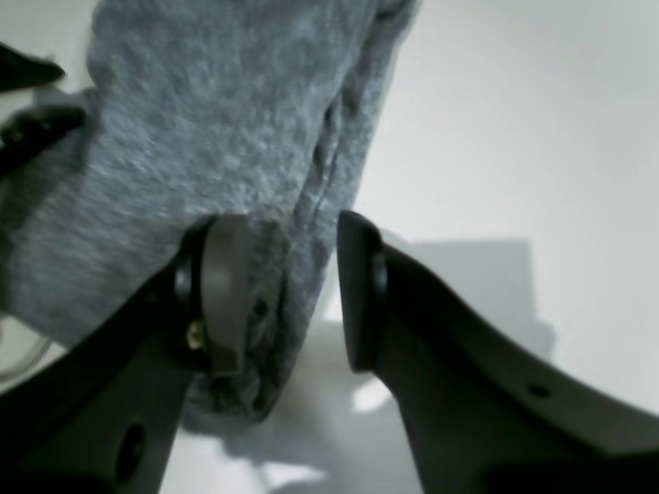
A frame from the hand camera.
Q: Assess if the surface at column 194, row 318 is at a larger distance from the camera than the surface at column 533, row 129.
A: no
Q: How much more depth does the surface at column 117, row 66 have than the surface at column 658, row 215? Use millimeters.
A: around 44 mm
Q: i need the depth for the surface at column 492, row 350
Use millimeters.
A: around 64 mm
Q: For the log: distance between the surface at column 194, row 318 and the surface at column 143, row 191? Use millimeters.
A: around 138 mm
